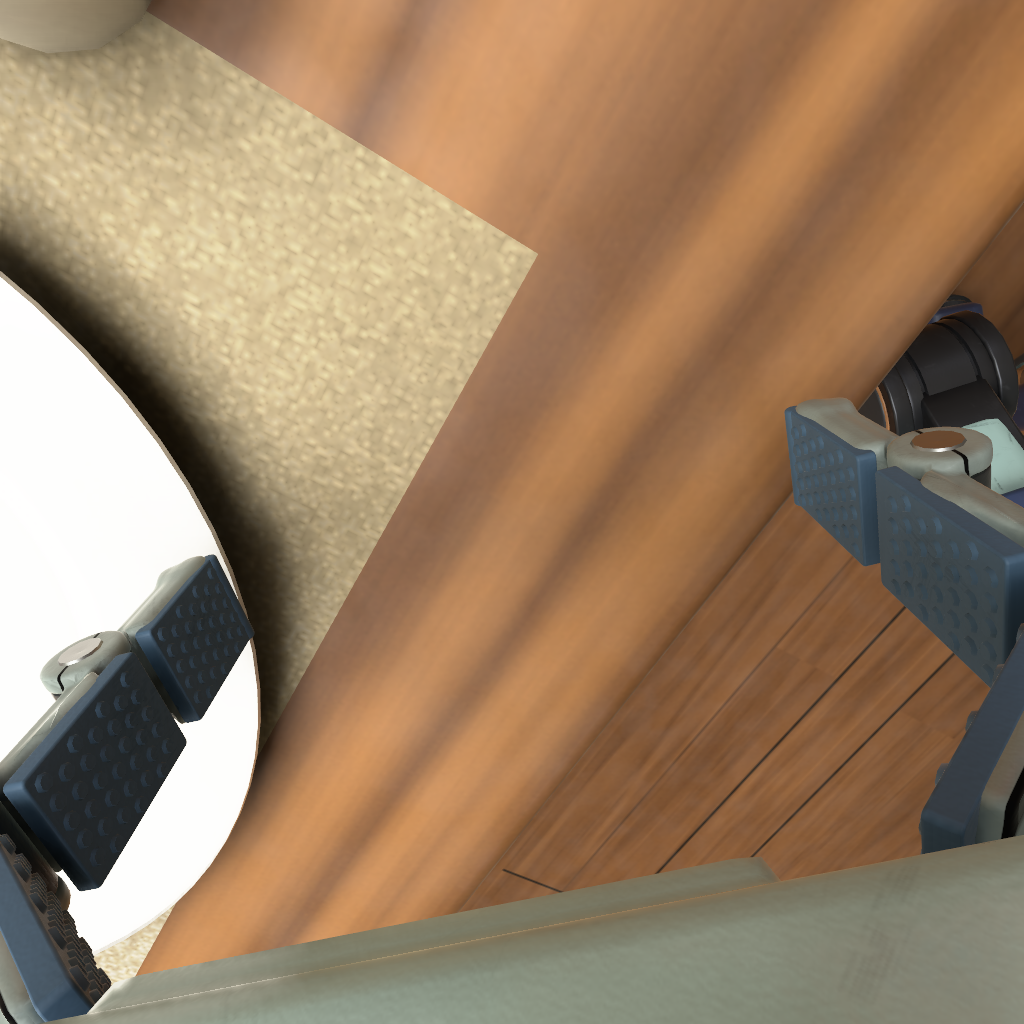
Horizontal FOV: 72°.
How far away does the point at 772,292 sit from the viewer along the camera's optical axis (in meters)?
0.184

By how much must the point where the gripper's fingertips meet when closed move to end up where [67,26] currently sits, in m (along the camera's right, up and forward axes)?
(-0.088, 0.103, -0.027)

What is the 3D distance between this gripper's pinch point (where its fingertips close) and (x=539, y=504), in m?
0.039

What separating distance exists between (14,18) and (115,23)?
26 mm

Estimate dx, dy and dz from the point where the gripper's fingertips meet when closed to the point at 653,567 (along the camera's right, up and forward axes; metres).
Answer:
(0.046, -0.013, 0.046)

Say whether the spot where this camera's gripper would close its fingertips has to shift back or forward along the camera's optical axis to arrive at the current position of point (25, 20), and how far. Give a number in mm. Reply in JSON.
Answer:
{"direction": "back", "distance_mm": 37}

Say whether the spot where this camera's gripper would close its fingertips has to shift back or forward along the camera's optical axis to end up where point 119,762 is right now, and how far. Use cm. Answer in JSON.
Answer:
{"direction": "back", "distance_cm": 4.5}

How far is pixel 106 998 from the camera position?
5.4 centimetres

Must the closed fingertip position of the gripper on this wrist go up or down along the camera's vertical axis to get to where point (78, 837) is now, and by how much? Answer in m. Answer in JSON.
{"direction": "down", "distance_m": 0.049}

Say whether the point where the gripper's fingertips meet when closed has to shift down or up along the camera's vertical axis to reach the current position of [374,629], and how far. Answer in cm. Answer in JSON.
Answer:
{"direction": "down", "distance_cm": 3.4}

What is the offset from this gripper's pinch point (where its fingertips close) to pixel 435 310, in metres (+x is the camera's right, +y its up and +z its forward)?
(-0.018, 0.056, 0.013)

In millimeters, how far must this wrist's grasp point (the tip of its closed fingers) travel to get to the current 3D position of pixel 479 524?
40

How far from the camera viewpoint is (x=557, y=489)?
20.5 cm

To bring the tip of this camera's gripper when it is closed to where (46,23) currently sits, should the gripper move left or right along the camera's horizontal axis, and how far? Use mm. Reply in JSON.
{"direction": "left", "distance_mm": 89}

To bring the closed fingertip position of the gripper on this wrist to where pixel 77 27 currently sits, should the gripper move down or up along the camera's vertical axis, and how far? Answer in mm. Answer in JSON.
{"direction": "up", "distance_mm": 104}

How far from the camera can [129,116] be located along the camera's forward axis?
0.164 metres

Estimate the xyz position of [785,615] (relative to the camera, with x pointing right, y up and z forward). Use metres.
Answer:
(0.456, -0.173, 1.170)

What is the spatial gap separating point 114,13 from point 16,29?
20mm

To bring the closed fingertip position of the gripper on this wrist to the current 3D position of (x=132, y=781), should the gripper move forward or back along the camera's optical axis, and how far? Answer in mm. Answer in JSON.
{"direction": "back", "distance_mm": 44}
